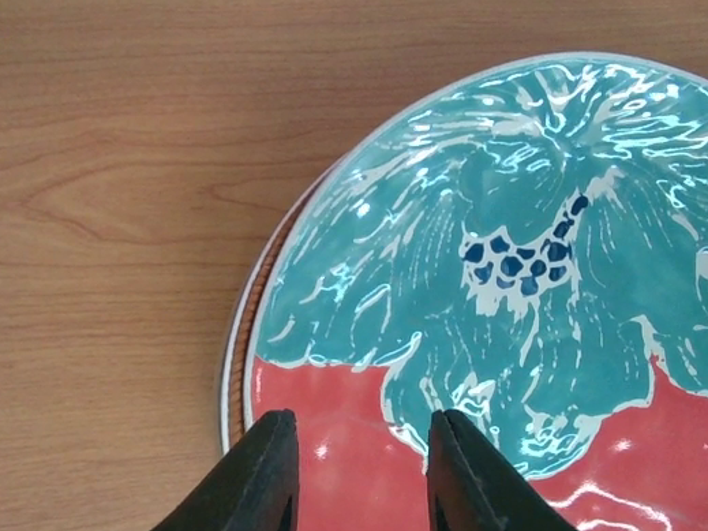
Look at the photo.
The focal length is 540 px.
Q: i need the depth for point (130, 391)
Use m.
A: 0.205 meters
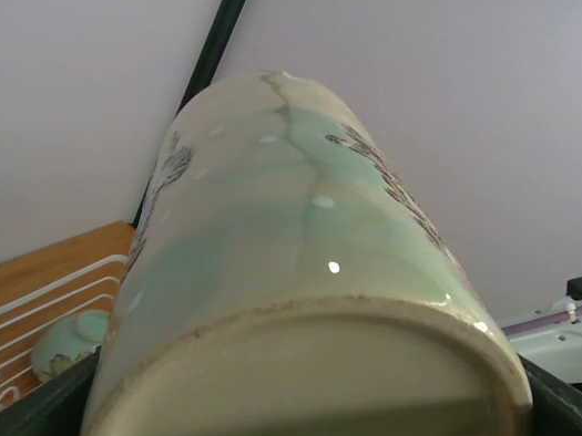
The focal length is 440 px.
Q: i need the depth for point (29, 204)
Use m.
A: 0.657 meters
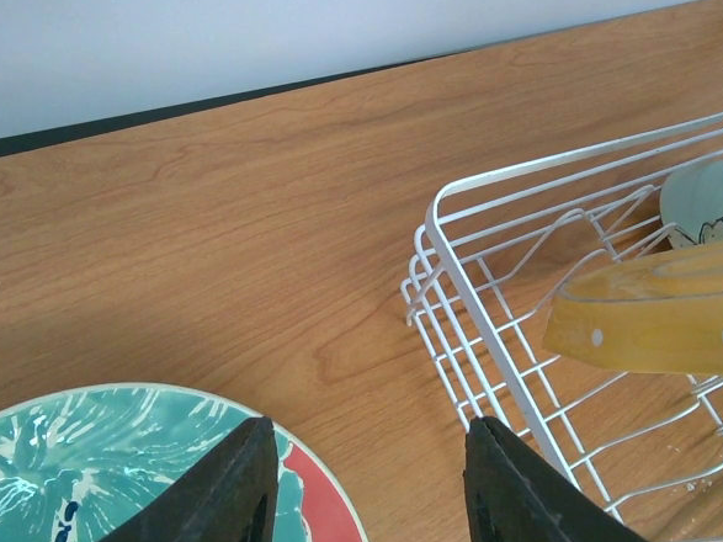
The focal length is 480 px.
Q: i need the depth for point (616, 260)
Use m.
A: 0.381 meters
